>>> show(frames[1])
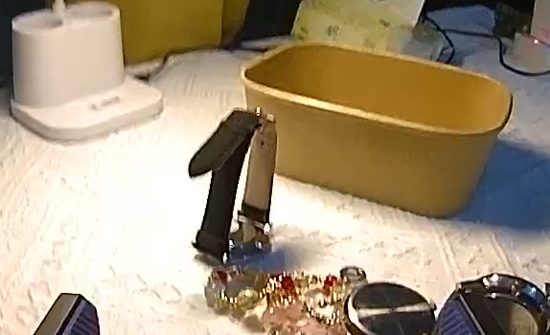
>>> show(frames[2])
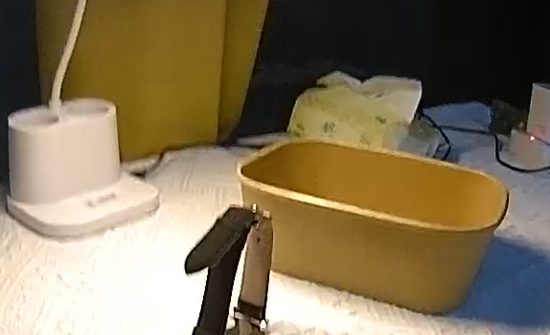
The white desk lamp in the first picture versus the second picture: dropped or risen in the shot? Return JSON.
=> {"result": "risen"}
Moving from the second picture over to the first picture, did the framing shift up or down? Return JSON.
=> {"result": "down"}
